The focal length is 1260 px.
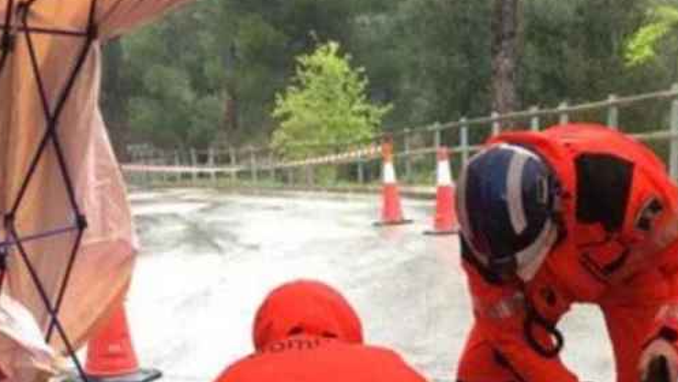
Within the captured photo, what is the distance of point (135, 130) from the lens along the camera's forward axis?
121 feet

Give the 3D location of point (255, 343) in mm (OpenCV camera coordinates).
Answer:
(-157, 286, 2368)

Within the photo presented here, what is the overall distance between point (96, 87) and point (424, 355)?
248 centimetres

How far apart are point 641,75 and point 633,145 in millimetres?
19479

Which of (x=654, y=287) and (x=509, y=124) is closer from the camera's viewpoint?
(x=654, y=287)

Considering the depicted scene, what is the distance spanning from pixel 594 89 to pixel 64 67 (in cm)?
1836

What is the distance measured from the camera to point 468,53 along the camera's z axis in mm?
24950

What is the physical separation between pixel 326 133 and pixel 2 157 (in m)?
23.7

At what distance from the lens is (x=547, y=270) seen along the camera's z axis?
3227 millimetres

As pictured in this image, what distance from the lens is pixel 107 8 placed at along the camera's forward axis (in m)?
4.71

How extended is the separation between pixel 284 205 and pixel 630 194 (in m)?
15.7

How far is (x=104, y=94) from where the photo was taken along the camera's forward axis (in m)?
35.0

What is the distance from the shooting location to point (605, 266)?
10.6ft

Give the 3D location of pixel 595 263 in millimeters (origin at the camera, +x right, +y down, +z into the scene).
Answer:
(654, 187, 3225)

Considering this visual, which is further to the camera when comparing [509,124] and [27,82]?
[509,124]

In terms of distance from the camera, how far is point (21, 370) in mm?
4018

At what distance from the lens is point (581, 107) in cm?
1012

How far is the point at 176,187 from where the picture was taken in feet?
95.2

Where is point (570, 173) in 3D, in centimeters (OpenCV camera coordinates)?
(54, -4, 295)

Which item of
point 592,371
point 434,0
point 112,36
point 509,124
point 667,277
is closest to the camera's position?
point 667,277

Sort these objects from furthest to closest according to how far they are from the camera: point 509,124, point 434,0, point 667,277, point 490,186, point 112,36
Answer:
point 434,0, point 509,124, point 112,36, point 667,277, point 490,186

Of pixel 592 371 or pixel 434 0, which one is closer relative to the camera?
pixel 592 371

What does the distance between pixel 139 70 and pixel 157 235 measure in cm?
2369
